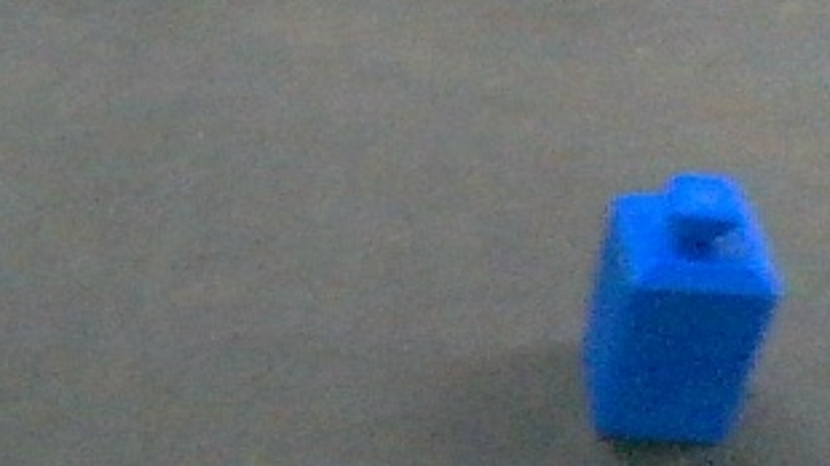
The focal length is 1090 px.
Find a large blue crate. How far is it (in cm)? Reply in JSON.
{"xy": [686, 285], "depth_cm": 32.0}
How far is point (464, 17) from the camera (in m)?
0.63
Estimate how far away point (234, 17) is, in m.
0.62
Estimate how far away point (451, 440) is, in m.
0.36
